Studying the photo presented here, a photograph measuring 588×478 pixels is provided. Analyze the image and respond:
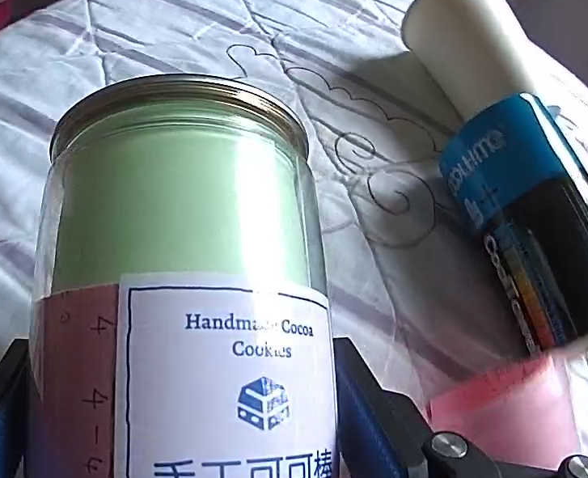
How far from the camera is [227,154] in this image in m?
0.095

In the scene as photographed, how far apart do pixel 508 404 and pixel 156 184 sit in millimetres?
117

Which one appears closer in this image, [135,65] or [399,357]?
[399,357]

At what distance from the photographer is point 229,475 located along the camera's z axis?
7.0 centimetres

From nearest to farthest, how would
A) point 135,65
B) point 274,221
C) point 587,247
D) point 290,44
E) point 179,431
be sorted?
point 179,431, point 274,221, point 587,247, point 135,65, point 290,44

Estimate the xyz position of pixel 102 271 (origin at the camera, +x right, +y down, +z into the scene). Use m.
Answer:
(-0.033, 0.006, 0.081)

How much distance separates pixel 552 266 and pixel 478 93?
4.15 inches

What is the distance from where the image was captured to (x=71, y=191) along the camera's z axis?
90 millimetres

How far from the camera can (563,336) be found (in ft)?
0.571

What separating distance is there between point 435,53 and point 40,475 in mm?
264

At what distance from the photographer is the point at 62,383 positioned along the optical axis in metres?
0.075

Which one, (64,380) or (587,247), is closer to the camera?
(64,380)

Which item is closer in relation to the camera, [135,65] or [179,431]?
[179,431]

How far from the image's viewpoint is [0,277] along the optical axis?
16.6cm

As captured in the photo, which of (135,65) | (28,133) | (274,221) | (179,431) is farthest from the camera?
(135,65)

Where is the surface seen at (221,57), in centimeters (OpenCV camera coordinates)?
(-3.7, -9.8, 25.5)

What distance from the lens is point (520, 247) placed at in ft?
0.633

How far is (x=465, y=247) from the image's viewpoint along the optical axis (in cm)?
22.7

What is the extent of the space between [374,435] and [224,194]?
0.052 meters

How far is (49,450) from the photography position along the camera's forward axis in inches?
2.89

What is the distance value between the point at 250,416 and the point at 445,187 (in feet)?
0.639

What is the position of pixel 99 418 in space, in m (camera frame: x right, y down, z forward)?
(-0.029, 0.029, 0.071)
